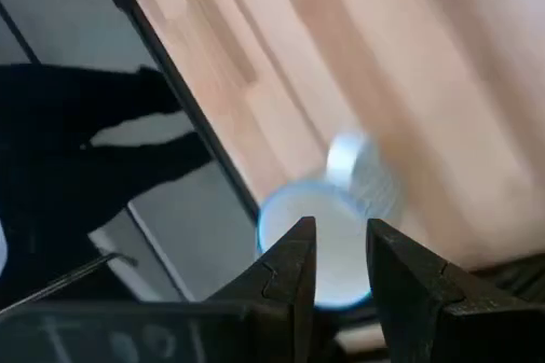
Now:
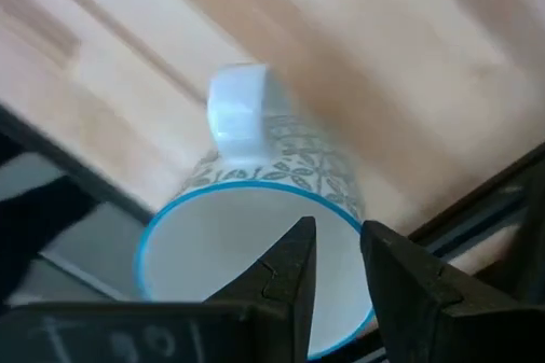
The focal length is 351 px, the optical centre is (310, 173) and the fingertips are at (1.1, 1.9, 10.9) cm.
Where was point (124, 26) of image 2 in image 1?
[288, 79]
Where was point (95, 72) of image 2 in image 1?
[258, 99]
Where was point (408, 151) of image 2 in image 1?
[446, 217]
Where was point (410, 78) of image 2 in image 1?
[462, 169]
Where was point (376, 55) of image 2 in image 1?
[442, 146]
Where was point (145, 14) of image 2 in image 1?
[303, 77]
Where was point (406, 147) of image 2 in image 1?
[445, 213]
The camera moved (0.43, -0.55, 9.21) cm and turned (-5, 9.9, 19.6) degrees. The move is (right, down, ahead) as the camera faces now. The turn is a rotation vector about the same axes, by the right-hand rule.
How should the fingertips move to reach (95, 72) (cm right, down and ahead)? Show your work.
Match in image 1: (258, 99)
Lens distortion: small
With the camera's turn undone = (258, 99) rotated by (5, -9.9, -19.6) degrees = (164, 97)
Parallax in x = 164 − 95 = 69 px
Pixels from centre = 164 − 310 = -146 px
Depth = (focal length × move right − pixels from centre × move ahead) ÷ parallax = (351 × 0.43 − (-146) × 9.21) ÷ 69 = (150.93 − (-1344.66)) ÷ 69 = 1495.59 ÷ 69 = 21.7 cm
Right of the camera ≈ -13.5 cm
Down from the camera ≈ -6.3 cm
Offset = (right, down, depth) − fingertips = (-13.5, -6.3, 21.7) − (1.1, 1.9, 10.9) = (-14.6, -8.2, 10.8) cm
Between the fingers? no
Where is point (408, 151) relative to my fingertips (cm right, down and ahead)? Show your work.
Match in image 1: (446, 217)
Lens distortion: small
With the camera's turn undone = (446, 217) rotated by (5, -9.9, -19.6) degrees = (382, 150)
Parallax in x = 382 − 408 = -26 px
Pixels from centre = 382 − 310 = 72 px
Depth = (focal length × move right − pixels from centre × move ahead) ÷ parallax = (351 × 0.43 − 72 × 9.21) ÷ (-26) = (150.93 − 663.12) ÷ (-26) = -512.19 ÷ (-26) = 19.7 cm
Right of the camera = (x − centre x) × depth ÷ focal length = (408 − 310) × 19.7 ÷ 351 = 5.5 cm
Down from the camera = (y − centre y) × depth ÷ focal length = (151 − 173) × 19.7 ÷ 351 = -1.2 cm
Offset = (right, down, depth) − fingertips = (5.5, -1.2, 19.7) − (1.1, 1.9, 10.9) = (4.4, -3.1, 8.8) cm
Between the fingers? no
